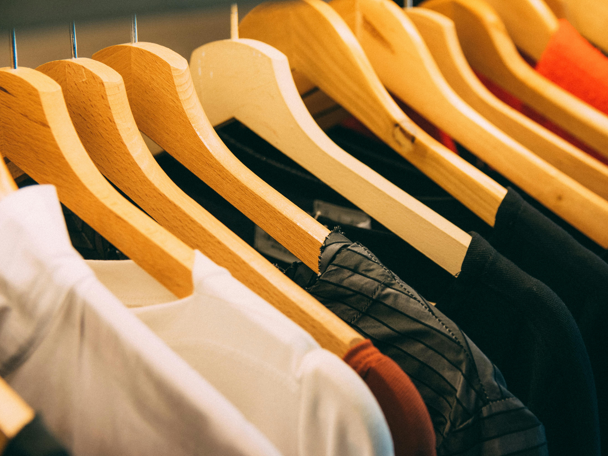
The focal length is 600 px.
At what distance from the camera does the hanger metal hook located at column 13, row 48 appear?
a) 0.27m
b) 0.14m
=> a) 0.27m
